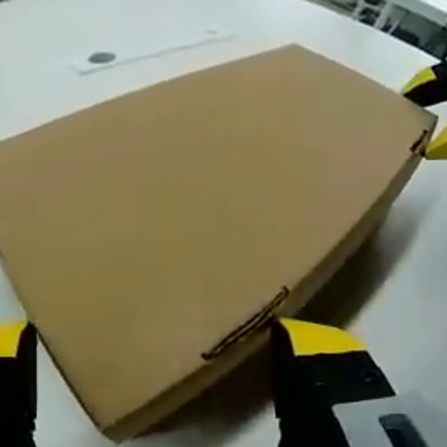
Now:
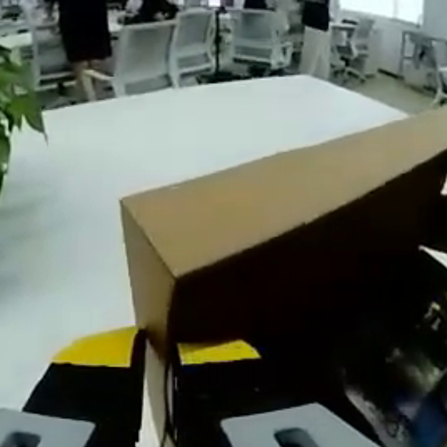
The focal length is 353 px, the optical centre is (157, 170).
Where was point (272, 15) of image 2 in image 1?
out of view
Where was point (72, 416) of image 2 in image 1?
on the gripper
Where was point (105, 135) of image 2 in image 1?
out of view
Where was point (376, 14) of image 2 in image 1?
out of view
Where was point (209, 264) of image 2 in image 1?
moved
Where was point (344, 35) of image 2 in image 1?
out of view
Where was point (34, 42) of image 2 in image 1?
out of view
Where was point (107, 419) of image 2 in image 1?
on the gripper
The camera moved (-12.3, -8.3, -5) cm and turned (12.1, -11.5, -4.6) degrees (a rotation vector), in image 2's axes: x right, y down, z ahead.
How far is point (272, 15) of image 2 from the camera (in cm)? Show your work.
In image 1: out of view, so can't triangulate
Depth ≈ 294.4 cm
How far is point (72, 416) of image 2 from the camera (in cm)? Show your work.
In image 1: it moves with the camera, so can't triangulate
Depth ≈ 6.1 cm
